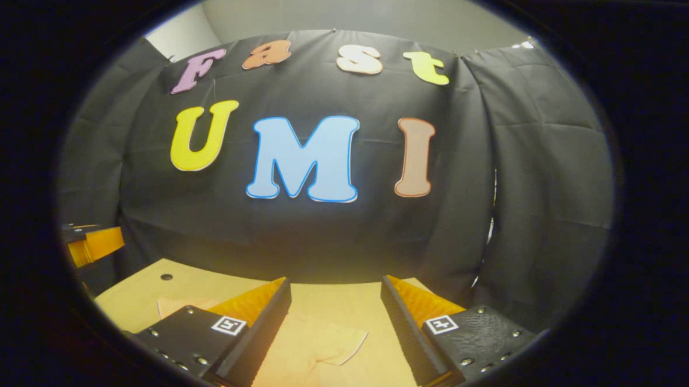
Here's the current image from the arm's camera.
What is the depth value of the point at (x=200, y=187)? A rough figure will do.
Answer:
I'd say 49 cm.
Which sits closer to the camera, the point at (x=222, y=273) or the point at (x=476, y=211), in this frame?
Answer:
the point at (x=222, y=273)
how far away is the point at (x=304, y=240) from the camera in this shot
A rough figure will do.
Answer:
Roughly 55 cm from the viewpoint.
